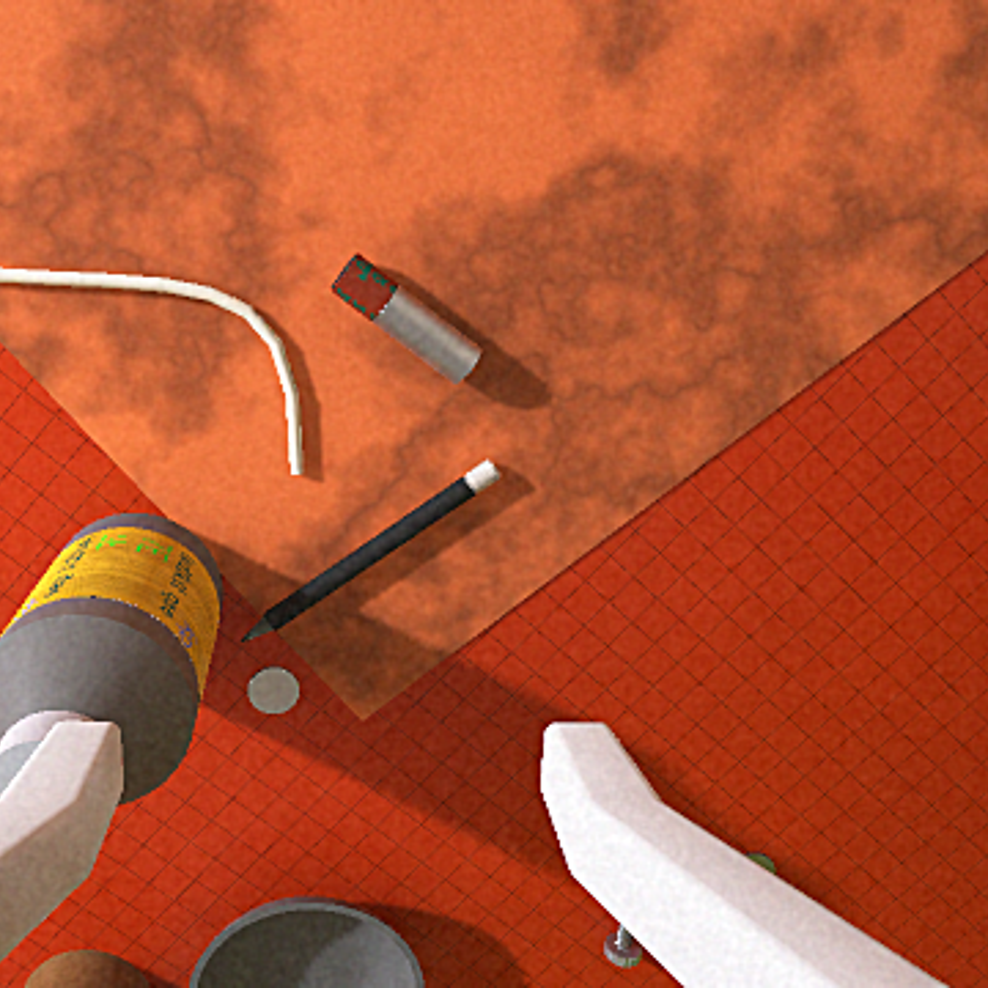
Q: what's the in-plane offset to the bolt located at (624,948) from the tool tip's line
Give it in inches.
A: Right by 4 inches; down by 8 inches
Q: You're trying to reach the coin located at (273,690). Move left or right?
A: Left
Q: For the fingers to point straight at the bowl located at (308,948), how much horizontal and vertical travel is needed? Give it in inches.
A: Left by 1 inch; down by 8 inches
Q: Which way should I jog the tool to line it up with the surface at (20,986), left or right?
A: Left
